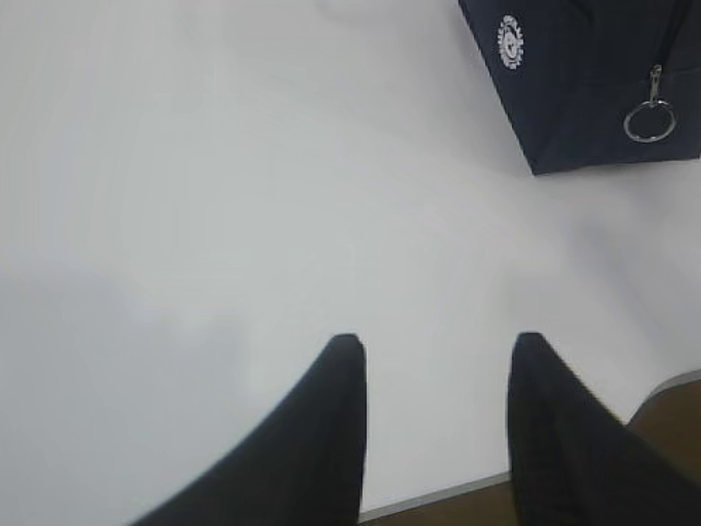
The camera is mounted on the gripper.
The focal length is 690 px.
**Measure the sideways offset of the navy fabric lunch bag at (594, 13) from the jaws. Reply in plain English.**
Something like 8.0 cm right.

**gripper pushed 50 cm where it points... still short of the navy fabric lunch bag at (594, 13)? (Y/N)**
N

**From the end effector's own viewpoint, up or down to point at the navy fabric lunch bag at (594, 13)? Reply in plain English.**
Up in the wrist-cam view.

